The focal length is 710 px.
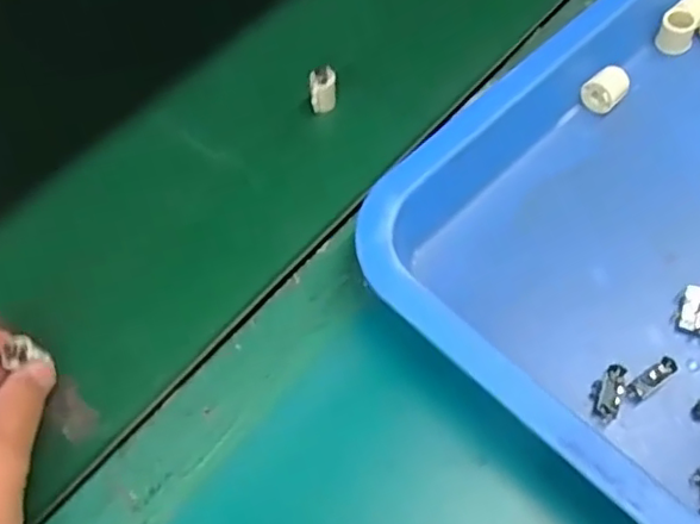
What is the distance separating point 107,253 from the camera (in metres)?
0.37

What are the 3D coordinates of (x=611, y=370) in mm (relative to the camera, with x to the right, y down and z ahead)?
(117, 49, 317)

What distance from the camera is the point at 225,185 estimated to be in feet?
1.30

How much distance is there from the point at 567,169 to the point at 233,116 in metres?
0.19

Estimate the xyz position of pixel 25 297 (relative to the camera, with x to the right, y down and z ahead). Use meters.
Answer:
(-0.163, 0.018, 0.356)

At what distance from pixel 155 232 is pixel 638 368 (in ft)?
0.83

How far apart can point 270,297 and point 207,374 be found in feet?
0.16

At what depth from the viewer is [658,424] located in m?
0.31

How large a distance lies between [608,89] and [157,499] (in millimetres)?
311

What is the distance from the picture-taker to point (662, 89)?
0.41 metres

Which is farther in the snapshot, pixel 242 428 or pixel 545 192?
pixel 545 192

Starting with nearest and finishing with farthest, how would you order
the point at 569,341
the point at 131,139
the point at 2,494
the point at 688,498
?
the point at 2,494, the point at 688,498, the point at 569,341, the point at 131,139

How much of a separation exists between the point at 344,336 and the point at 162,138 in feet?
0.54

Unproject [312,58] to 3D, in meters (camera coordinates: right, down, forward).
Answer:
(-0.023, -0.125, 0.436)

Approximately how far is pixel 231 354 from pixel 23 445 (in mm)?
96

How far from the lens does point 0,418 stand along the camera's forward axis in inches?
11.28

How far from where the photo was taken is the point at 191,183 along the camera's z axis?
15.58 inches

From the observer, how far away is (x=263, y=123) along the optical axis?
1.354 feet

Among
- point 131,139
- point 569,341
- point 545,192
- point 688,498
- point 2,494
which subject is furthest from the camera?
point 131,139

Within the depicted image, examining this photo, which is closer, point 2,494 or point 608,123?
point 2,494

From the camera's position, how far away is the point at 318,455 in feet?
1.06

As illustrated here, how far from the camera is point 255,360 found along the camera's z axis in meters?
0.34
